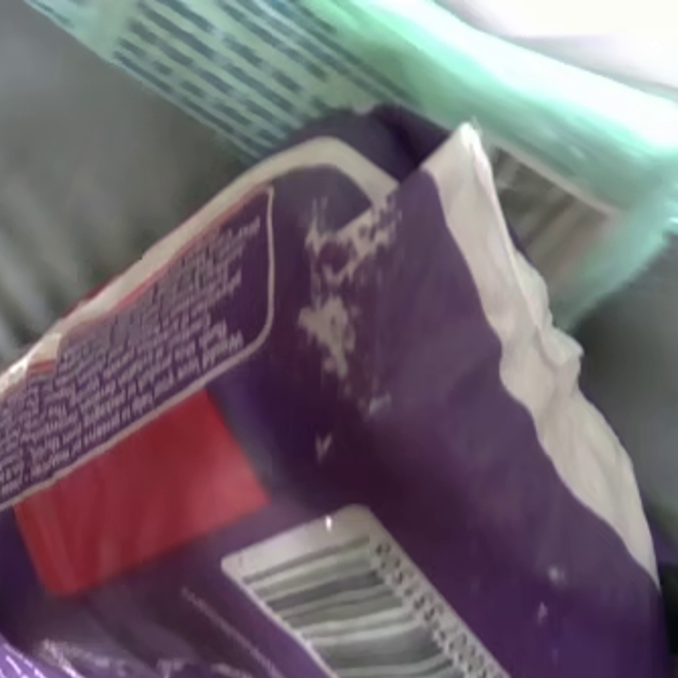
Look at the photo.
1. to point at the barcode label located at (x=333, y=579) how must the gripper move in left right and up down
The planar move that aligns the end effector with the barcode label located at (x=333, y=579) is 0.007 m to the right and 0.022 m up.
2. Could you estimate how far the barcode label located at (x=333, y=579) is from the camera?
The depth of the barcode label located at (x=333, y=579) is 0.069 m.
